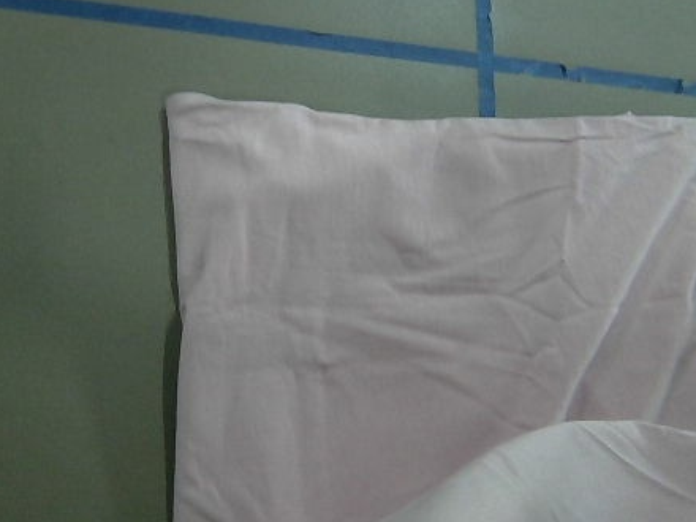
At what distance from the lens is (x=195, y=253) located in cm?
35.6

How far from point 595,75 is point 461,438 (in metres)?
0.225

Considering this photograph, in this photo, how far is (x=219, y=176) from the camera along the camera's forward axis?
0.365m

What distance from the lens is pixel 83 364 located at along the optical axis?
0.337 metres

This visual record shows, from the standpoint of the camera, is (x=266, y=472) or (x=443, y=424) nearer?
(x=266, y=472)

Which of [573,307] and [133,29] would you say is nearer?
[133,29]

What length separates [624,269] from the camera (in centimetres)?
40.8

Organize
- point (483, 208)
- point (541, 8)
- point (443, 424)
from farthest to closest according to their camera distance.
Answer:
1. point (541, 8)
2. point (483, 208)
3. point (443, 424)

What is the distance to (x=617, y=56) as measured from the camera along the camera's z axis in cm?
43.5

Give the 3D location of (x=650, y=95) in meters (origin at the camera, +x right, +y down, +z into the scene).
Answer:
(0.180, -0.099, 0.435)

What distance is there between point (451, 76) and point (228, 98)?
0.125 meters

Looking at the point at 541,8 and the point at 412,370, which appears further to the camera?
the point at 541,8

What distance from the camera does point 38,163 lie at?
1.144 feet

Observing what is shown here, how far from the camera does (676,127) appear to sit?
43.4 cm

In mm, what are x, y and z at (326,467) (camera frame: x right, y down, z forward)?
(-10, 97, 352)

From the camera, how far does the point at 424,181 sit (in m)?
0.391

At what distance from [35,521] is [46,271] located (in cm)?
10.9

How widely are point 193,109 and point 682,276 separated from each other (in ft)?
0.929

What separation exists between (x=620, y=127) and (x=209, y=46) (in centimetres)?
23.8

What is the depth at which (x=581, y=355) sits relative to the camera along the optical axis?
393 millimetres

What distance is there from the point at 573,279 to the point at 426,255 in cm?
8.4

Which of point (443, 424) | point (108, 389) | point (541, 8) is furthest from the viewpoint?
point (541, 8)

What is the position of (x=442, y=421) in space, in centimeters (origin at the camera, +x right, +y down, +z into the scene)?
(4.7, 7.9, 36.9)
